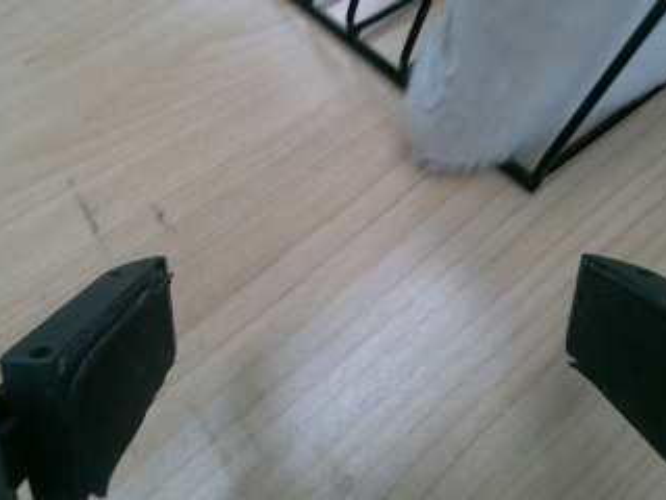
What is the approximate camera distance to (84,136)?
17.6 centimetres

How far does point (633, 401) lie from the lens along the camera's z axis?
0.080m

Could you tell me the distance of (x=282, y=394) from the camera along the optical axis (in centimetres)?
12.5

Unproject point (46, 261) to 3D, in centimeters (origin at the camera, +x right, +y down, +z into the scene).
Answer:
(-9.8, 0.4, 15.2)

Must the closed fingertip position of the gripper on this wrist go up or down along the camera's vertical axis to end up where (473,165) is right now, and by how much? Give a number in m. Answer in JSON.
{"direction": "up", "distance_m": 0.035}

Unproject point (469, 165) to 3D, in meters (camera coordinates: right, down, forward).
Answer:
(0.044, -0.027, 0.148)

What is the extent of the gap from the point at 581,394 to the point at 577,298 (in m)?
0.039

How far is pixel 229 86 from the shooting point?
18.0cm

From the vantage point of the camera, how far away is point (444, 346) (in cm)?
12.6

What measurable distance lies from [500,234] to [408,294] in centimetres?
3.5

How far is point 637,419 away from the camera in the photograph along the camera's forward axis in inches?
3.12

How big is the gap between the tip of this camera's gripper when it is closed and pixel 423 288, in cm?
2.9

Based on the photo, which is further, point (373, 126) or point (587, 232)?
point (373, 126)

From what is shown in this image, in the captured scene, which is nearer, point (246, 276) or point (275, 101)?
point (246, 276)

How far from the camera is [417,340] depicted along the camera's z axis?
0.128m

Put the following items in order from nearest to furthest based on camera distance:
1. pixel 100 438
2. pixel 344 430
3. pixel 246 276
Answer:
pixel 100 438, pixel 344 430, pixel 246 276

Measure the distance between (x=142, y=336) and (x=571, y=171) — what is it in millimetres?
135

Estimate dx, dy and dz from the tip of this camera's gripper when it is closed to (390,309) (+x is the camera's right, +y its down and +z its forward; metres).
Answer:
(0.010, 0.010, 0.019)

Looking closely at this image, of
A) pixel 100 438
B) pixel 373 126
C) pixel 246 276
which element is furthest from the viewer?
pixel 373 126

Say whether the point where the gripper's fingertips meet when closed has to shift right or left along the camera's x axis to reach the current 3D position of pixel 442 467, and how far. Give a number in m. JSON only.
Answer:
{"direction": "right", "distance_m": 0.021}

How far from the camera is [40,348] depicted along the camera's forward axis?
0.199ft

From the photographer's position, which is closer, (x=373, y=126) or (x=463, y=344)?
(x=463, y=344)

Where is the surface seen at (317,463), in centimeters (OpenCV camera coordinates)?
(-0.4, 5.5, 11.6)

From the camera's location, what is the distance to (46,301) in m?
0.145

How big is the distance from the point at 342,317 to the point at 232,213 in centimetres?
5.3

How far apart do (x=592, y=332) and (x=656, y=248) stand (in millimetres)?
63

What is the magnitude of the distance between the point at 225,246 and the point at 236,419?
0.054m
